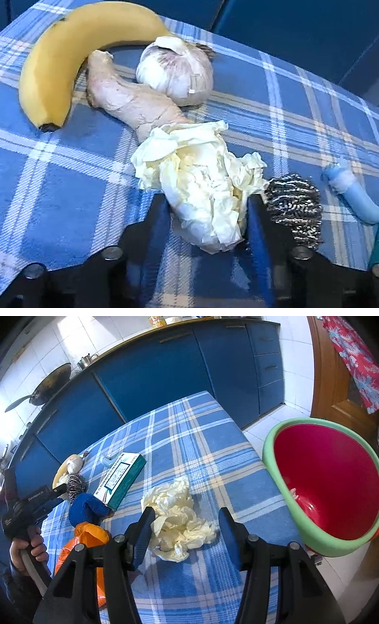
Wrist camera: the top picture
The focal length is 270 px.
- Which one is farther, camera-wise: the crumpled pale-yellow paper wad at <203, 182> or pixel <376, 265>? Answer in a sentence.
- Of the crumpled pale-yellow paper wad at <203, 182> and pixel <376, 265>, the one sitting further away is the crumpled pale-yellow paper wad at <203, 182>.
- Camera distance of pixel <194, 93>, in cm? No need to be exact. Answer in a sentence.
- The image puts pixel <194, 93> at a depth of 17 cm.
- how far is it pixel <184, 65> to the crumpled pale-yellow paper wad at <203, 182>
I need it in cm. No need to be exact. Answer in a sentence.
- From pixel <184, 65> to the crumpled pale-yellow paper wad at <203, 182> it is 9 cm.
- Checking: how far is pixel <184, 65> from my camera right now, in cm? No need to be exact. Answer in a sentence.
- Pixel <184, 65> is at a depth of 17 cm.
- I'd like the distance from the camera to pixel <155, 244>. I need it in cm. No need to be exact. Answer in a sentence.
- Pixel <155, 244> lies at roughly 9 cm from the camera.
- Which is nearer in depth, pixel <283, 47> or pixel <179, 69>? Answer in a sentence.
- The nearer to the camera, of pixel <283, 47> and pixel <179, 69>, is pixel <179, 69>.
- Pixel <67, 175> is less than 6 cm from camera, true? Reply YES or NO.
- NO
